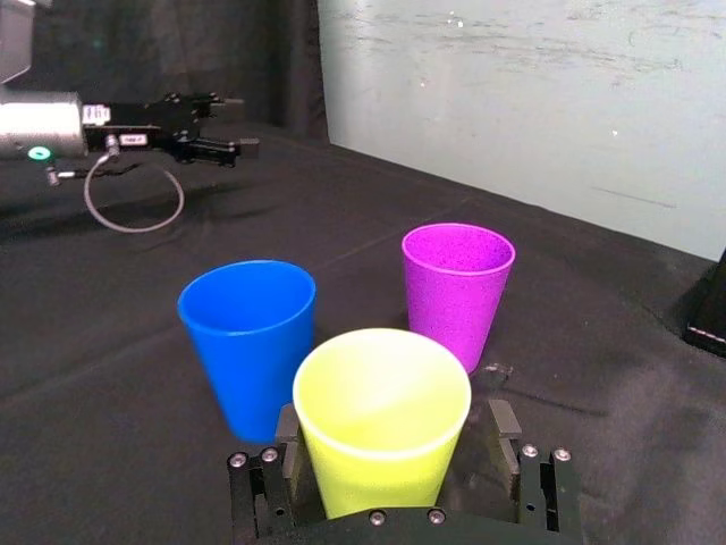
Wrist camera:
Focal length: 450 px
[request] How far does the spot at pixel (356, 459) lie from the point of view of this shot? Report lengths in cm. No need to be exact. Reply in plain English.
[reply] The camera is 15cm from the spot at pixel (356, 459).
[request] If you measured from the camera, would the blue cup or the spot at pixel (103, 32) be closer? Reply in plain English.
[reply] The blue cup is nearer the lens.
[request] how far away is the lime green cup from the camera in this shot
Report lengths in cm. No need to be exact. Reply in plain English.
[reply] Close to 19cm.
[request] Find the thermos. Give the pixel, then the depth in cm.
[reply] I don't see any thermos in this image.
[request] Now determine: the spot at pixel (363, 494) or the purple cup, which is farther from the camera? Reply in plain English.
[reply] The purple cup is the farther one.
